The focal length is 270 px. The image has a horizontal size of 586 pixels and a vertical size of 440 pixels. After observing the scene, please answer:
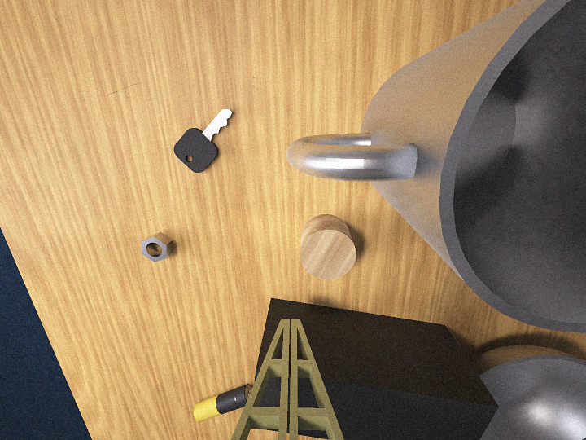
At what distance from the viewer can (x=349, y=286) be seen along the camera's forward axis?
188mm

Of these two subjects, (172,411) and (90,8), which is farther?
(172,411)

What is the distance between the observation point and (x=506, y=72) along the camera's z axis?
0.430 feet

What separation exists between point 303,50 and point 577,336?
26.1 centimetres

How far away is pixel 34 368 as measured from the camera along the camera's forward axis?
1.178m

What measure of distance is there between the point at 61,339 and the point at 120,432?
0.365ft

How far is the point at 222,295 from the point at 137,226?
73 millimetres

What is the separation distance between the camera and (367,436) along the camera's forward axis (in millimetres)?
152

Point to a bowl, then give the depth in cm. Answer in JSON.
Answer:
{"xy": [534, 393], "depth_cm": 20.5}

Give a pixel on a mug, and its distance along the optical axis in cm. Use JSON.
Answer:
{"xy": [499, 161], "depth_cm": 15.1}

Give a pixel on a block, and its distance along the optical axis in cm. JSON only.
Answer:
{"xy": [382, 376], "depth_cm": 14.7}

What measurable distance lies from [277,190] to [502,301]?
0.402 ft

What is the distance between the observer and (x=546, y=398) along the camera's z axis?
201 mm

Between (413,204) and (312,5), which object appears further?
(312,5)

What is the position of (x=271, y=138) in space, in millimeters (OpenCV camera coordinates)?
(-12, -46, 157)

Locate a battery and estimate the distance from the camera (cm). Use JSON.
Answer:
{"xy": [222, 403], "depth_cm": 21.7}

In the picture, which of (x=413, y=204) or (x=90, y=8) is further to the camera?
(x=90, y=8)

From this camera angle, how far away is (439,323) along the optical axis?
7.66 inches

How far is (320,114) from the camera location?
15.1cm

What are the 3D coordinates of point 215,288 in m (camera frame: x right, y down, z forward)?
(-0.055, 0.049, 0.195)

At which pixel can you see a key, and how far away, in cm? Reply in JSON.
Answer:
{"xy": [201, 143], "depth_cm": 15.7}

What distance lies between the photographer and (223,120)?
15.3 centimetres

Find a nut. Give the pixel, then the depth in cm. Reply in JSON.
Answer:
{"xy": [153, 251], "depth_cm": 18.3}
